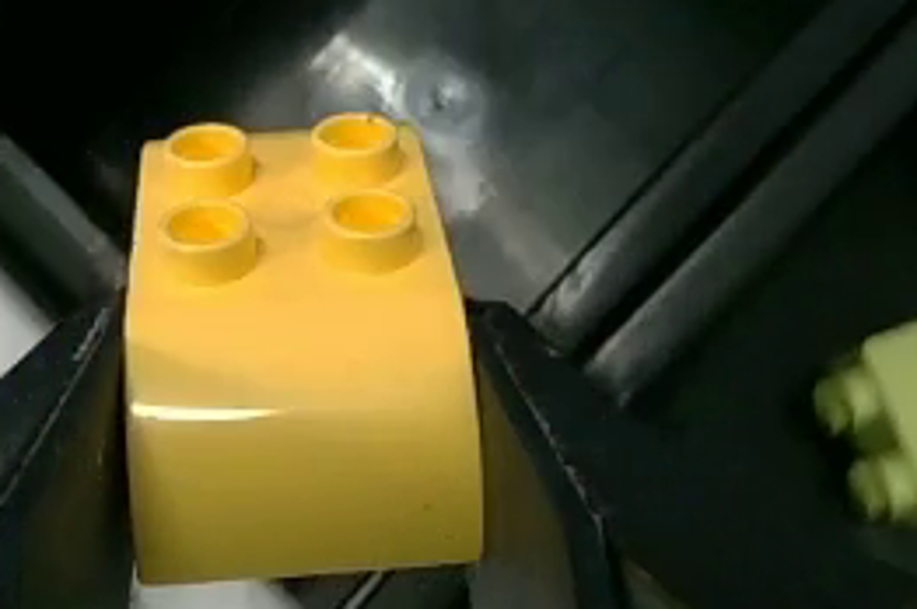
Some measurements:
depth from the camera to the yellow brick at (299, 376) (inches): 5
